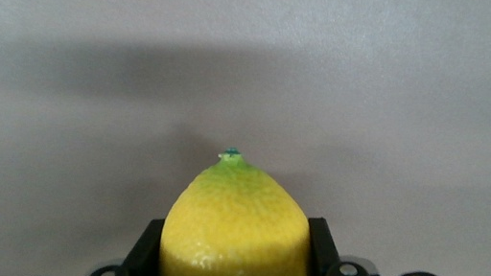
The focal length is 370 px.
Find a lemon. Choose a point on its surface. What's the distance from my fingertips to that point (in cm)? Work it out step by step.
Where the fingertips would meet: pixel (238, 233), depth ~ 16.4 cm
Lemon: pixel (234, 254), depth ~ 11.4 cm
Ahead = object depth - fingertip depth = 11.4 - 16.4 = -5.0 cm
Right of the fingertips ~ 0.2 cm
Down from the fingertips ~ -1.2 cm
Distance = sqrt(ahead**2 + right**2 + down**2) = sqrt((-5.0)**2 + 0.2**2 + (-1.2)**2) = 5.1 cm
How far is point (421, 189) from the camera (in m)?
0.216
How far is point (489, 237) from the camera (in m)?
0.221
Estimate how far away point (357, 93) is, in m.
0.207
